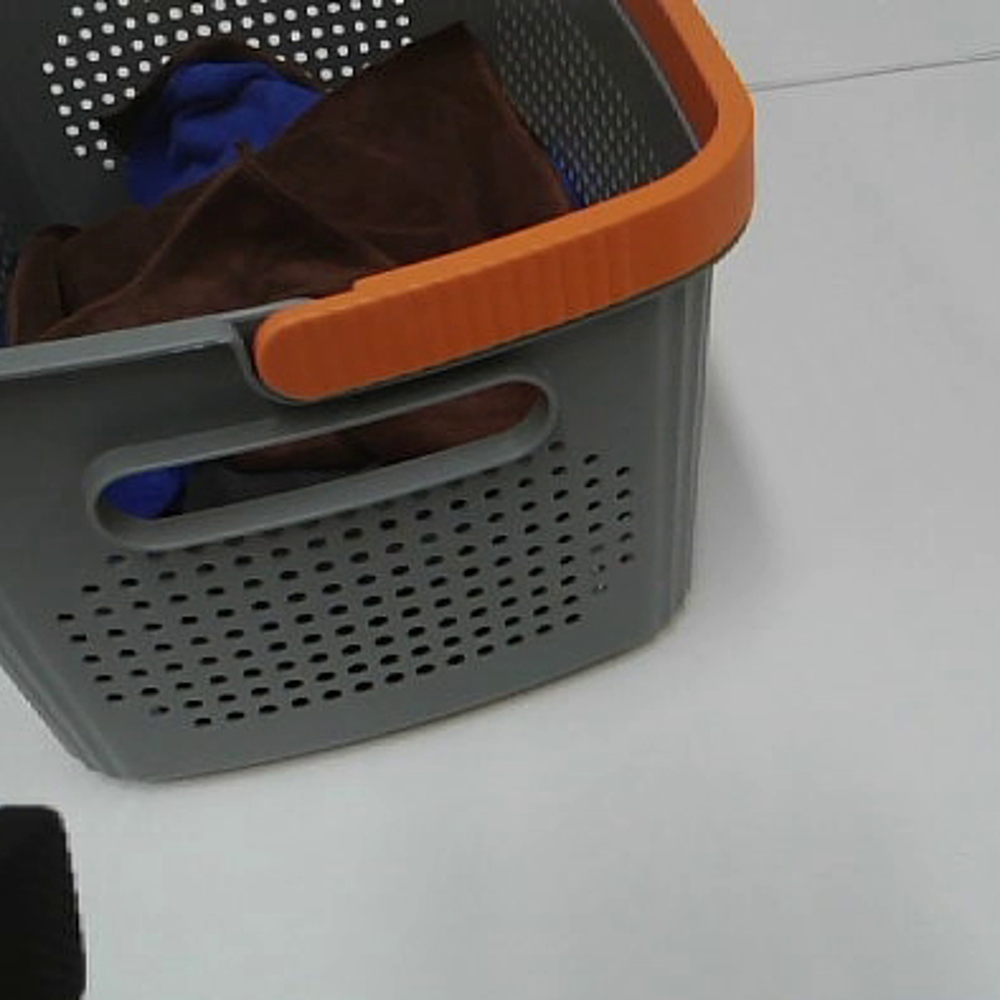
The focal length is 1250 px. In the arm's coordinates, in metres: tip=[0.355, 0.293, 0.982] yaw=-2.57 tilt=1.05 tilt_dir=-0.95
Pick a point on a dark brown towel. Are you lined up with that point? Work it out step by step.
Dark brown towel: pixel (303, 206)
Going straight down, the gripper lands: below the image
Offset right in the image ≈ -0.113 m
Offset up in the image ≈ 0.371 m
Image right, in the arm's axes = (cos(yaw), sin(yaw)) = (cos(-2.57), sin(-2.57)) = (-0.841, -0.541)
Image up, in the arm's axes = (-sin(yaw), cos(yaw)) = (0.541, -0.841)
Move = offset right · image right + offset up · image up = -0.113 · (-0.841, -0.541) + 0.371 · (0.541, -0.841) = (0.296, -0.251) m
New position = tip + move = (0.355, 0.293) + (0.296, -0.251) = (0.651, 0.042) m
Length of the move = √(0.296² + (-0.251)²) = 0.388 m
Lined up (within 0.02 m)? 0.388 ≥ 0.02, so no
